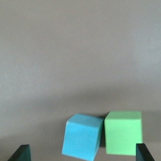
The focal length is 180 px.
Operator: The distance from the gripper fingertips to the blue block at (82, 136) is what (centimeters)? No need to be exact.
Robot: 15cm.
